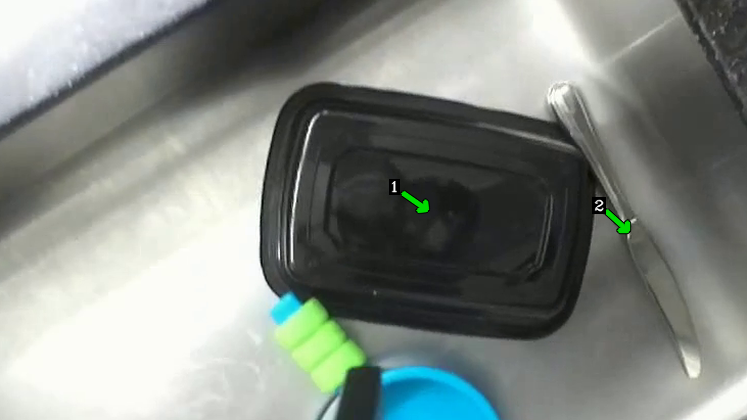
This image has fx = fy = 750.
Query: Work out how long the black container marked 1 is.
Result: 211 mm
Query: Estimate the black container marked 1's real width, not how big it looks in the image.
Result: 145 mm
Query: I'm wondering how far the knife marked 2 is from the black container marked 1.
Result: 151 mm
